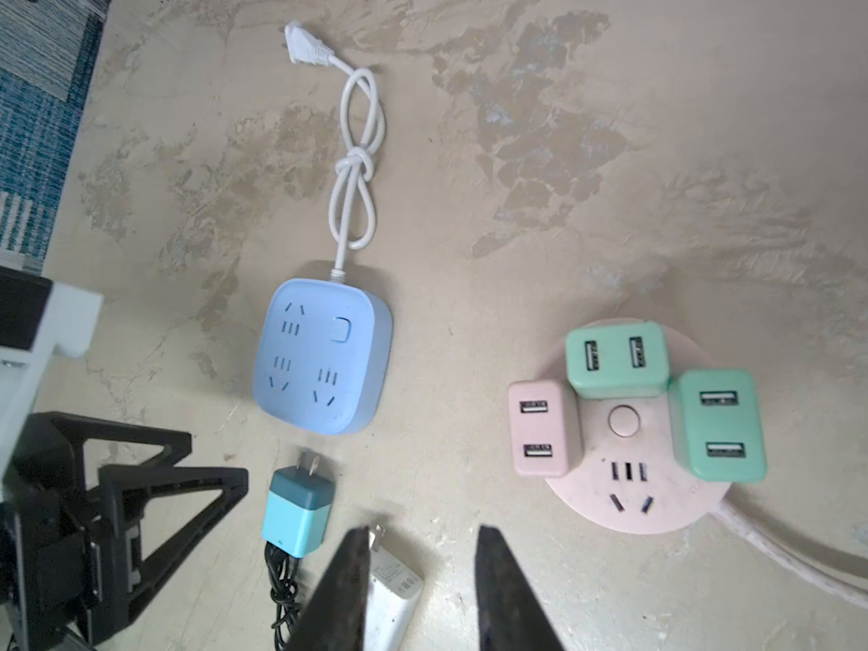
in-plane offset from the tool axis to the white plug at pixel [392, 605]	1.9 centimetres left, 17.1 centimetres down
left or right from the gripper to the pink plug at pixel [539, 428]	right
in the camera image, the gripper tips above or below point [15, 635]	above
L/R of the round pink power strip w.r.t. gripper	right
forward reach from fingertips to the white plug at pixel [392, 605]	9.6 centimetres
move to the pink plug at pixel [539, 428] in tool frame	5.1 centimetres right, 4.2 centimetres down, 9.1 centimetres forward
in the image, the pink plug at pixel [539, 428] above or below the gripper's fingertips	above
